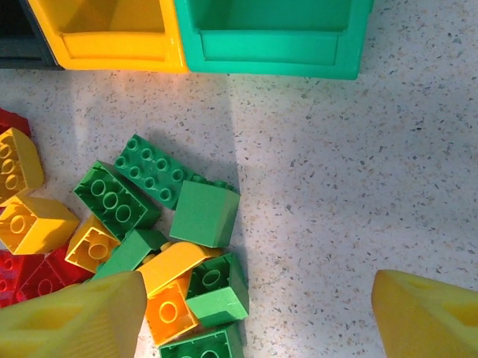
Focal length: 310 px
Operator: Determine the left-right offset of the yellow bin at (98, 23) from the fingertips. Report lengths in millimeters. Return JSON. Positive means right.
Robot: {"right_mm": -144}
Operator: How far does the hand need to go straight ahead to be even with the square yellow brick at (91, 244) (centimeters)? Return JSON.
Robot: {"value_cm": 11.0}
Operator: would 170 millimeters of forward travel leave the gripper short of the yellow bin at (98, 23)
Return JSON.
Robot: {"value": true}
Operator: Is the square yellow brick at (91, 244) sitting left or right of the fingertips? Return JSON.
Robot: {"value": "left"}
